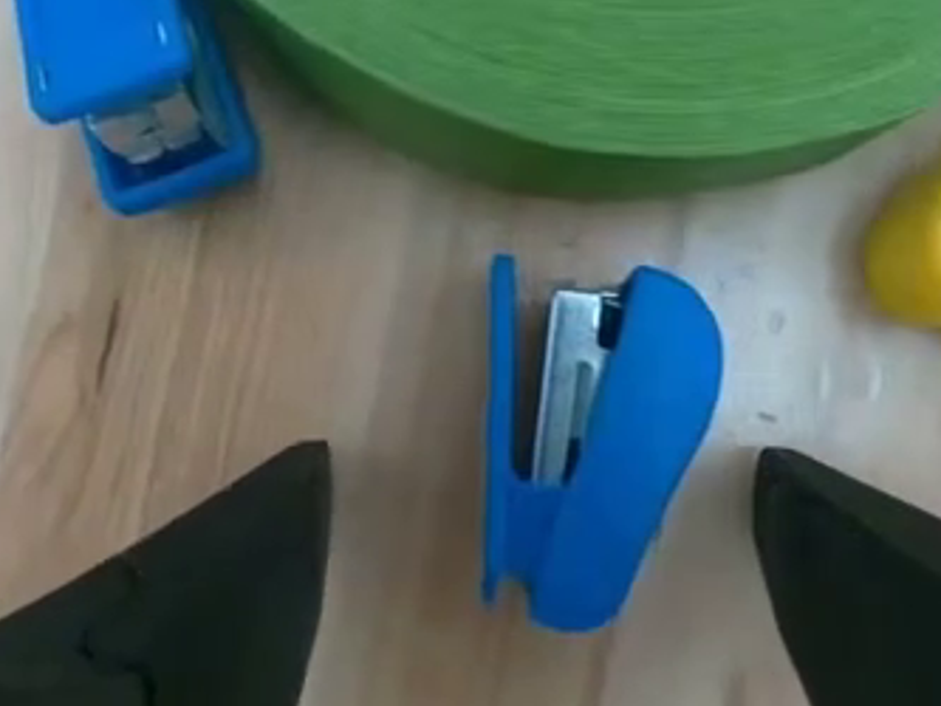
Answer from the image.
With pixel x increasing to the right, is the small blue stapler at (631, 377)'s x-coordinate minus the image centre's x positive or negative?
Answer: Positive.
Sweeping upward from the bottom border of the picture, would the small blue stapler at (631, 377) be reached before the green tape at (575, 72)?
Answer: Yes.
